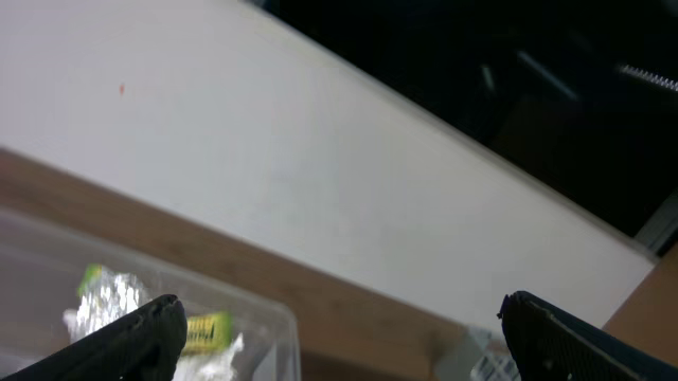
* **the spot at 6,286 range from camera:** 0.310 meters.
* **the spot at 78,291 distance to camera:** 0.310 meters.
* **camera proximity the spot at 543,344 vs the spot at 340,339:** The spot at 543,344.
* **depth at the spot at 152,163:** 0.578 meters.
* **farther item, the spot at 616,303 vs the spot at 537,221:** The spot at 616,303.
